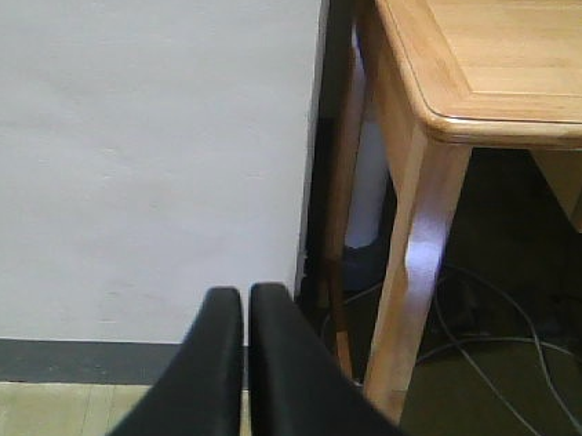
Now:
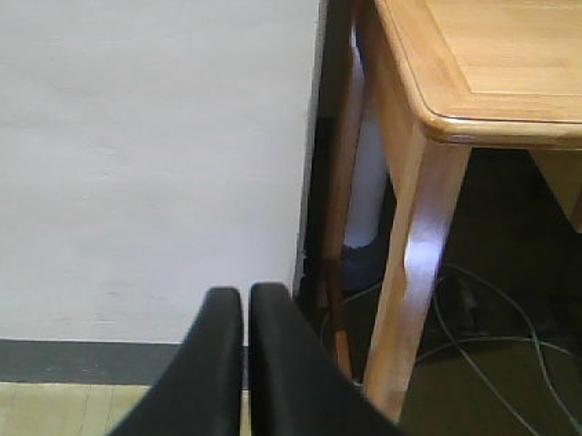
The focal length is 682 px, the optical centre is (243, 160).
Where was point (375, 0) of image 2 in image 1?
[376, 1]
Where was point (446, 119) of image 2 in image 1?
[447, 119]
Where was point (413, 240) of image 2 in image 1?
[413, 240]
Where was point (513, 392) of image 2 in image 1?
[514, 392]
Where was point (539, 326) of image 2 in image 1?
[540, 326]
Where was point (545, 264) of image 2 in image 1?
[546, 264]
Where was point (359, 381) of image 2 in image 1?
[360, 381]
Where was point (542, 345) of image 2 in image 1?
[543, 345]
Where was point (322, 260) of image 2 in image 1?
[322, 260]
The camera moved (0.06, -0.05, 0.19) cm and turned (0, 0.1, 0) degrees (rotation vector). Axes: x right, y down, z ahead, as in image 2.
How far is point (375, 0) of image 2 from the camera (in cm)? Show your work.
Same point in image 1: (376, 1)
Lens distortion: small
Corrected for the turn = (376, 1) rotated by (0, -0.1, 0) degrees = (375, 1)
Shift in y = 1 - 0 = 1 px, too small to triangulate
Depth by eye ≈ 74.6 cm
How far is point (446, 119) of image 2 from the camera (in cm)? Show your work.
Same point in image 1: (447, 119)
Lens distortion: small
Corrected for the turn = (447, 119) rotated by (0, -0.1, 0) degrees = (446, 119)
Shift in x = 446 - 446 = 0 px, too small to triangulate
Depth by eye ≈ 53.6 cm
